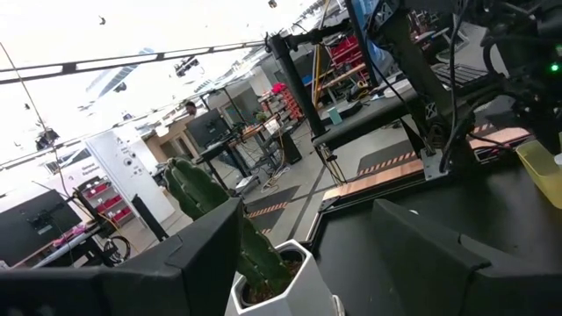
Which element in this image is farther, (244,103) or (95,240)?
(244,103)

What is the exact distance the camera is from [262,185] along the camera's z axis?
455.5cm

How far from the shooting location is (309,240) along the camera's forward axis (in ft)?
2.25

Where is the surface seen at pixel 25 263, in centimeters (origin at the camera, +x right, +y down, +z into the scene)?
(-219.3, 87.9, 239.6)

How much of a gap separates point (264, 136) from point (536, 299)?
4.87m

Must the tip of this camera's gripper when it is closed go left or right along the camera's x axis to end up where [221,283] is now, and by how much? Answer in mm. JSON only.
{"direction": "left", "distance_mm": 28}

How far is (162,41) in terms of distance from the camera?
4.24 m

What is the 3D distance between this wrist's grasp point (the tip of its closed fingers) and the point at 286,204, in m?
3.26

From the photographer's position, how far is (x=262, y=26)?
5.02 meters

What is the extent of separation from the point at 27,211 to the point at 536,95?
3.50 metres

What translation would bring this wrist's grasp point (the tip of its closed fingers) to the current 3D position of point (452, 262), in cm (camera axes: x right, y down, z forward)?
(2.8, 0.4, -4.6)

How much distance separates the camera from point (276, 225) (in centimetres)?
298.2

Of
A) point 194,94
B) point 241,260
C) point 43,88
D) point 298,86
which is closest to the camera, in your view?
point 241,260

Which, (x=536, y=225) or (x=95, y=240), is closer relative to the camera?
(x=536, y=225)

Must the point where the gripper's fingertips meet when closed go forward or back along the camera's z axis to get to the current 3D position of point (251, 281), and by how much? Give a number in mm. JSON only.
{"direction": "forward", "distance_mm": 306}

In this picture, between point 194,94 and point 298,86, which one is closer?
point 298,86

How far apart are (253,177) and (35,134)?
327.9 cm

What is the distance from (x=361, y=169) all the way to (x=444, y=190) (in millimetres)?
2479

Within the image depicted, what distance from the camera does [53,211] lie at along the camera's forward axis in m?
2.72

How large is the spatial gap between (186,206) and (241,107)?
16.757 feet

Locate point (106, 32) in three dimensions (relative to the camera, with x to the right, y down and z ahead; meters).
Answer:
(-2.316, -1.684, 3.683)

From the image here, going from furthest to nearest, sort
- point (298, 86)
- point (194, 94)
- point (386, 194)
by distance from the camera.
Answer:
point (194, 94) → point (298, 86) → point (386, 194)

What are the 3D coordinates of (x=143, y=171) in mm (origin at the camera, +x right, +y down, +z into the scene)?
(-2486, 197, 5030)

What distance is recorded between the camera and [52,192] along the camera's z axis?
2822 mm

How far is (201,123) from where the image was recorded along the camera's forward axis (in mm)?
4414

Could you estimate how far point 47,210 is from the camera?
2690 mm

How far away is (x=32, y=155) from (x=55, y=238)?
2.26 meters
